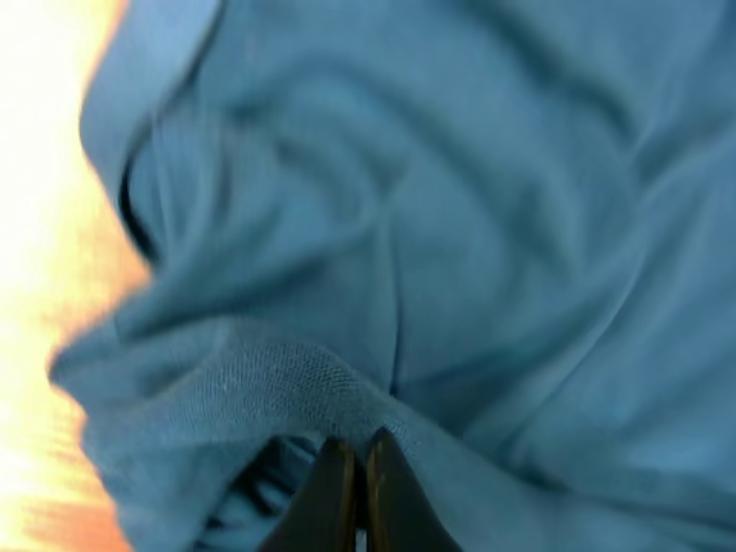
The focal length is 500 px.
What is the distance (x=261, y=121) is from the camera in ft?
0.717

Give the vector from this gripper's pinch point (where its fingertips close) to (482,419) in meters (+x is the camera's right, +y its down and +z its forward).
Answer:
(0.056, 0.035, 0.145)

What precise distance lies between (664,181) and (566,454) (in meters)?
0.160

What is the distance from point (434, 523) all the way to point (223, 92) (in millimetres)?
200

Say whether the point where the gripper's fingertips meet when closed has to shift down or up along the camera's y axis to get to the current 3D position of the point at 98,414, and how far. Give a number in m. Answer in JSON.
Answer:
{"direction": "down", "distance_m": 0.021}

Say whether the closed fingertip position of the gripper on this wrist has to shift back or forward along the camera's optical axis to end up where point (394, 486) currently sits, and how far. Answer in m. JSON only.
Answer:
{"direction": "back", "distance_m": 0.026}

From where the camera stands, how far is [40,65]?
7.79 inches

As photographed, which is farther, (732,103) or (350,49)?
(732,103)

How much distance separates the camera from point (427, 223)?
240 mm

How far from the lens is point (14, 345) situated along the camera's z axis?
0.637ft

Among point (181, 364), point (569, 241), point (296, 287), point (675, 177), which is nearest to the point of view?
point (181, 364)

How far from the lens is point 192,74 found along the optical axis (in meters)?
0.209

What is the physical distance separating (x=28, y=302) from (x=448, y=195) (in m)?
0.187

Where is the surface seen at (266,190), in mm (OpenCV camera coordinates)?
(-44, -37, 217)

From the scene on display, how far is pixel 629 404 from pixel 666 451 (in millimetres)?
38

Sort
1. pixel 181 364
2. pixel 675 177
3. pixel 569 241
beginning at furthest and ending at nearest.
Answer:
pixel 675 177, pixel 569 241, pixel 181 364

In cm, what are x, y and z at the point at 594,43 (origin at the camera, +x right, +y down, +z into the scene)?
(12.1, -12.4, 26.5)

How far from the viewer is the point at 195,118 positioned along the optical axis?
21.0 centimetres

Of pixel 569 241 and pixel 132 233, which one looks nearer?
pixel 132 233

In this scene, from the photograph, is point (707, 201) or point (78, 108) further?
point (707, 201)

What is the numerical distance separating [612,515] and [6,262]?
314mm

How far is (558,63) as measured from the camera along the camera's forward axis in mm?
262

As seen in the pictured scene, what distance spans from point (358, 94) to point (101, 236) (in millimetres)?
128

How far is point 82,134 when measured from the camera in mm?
197

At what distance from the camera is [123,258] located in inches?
8.13

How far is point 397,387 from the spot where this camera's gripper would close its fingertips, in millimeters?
137

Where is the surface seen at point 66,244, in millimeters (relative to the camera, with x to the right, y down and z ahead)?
(-122, -13, 200)
